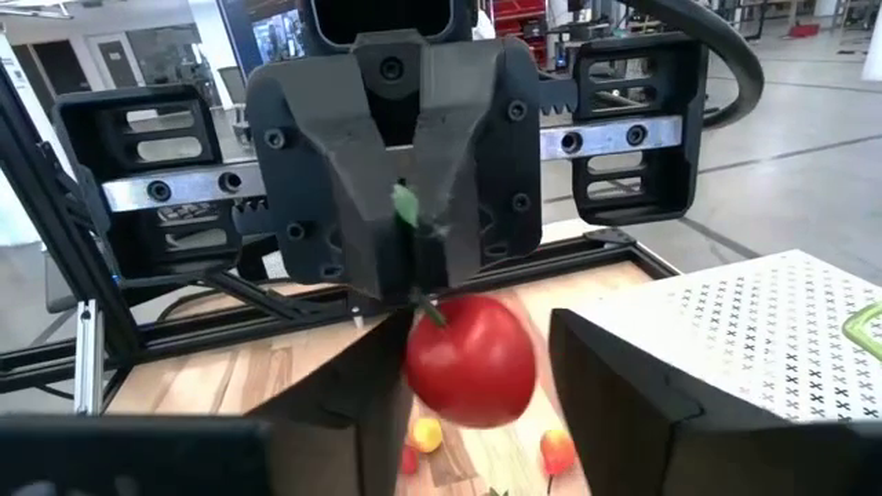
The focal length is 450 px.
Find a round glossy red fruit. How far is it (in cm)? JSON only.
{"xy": [472, 360], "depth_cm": 8.2}
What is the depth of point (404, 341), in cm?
8.9
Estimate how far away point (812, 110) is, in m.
4.201
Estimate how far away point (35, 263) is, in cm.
320.3
